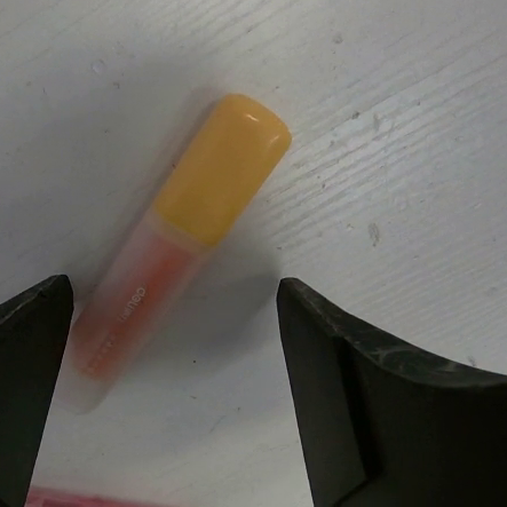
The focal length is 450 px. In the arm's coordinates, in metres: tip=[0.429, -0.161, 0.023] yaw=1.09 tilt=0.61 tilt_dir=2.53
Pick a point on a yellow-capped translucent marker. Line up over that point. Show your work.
Yellow-capped translucent marker: at (242, 140)
Spot straight below the gripper: (173, 287)
Gap right in the image ≈ 0.019 m
Gap up in the image ≈ 0.048 m
Image right, in the arm's axes = (cos(yaw), sin(yaw)) = (cos(1.09), sin(1.09)) = (0.462, 0.887)
Image up, in the arm's axes = (-sin(yaw), cos(yaw)) = (-0.887, 0.462)
Move = gap right * image right + gap up * image up = 0.019 * (0.462, 0.887) + 0.048 * (-0.887, 0.462) = (-0.034, 0.039) m
Target = tip + move = (0.429, -0.161) + (-0.034, 0.039) = (0.395, -0.122) m
Length of the move = sqrt((-0.034)^2 + 0.039^2) = 0.052 m
Already lined up (within 0.02 m)? 0.052 >= 0.02, so no
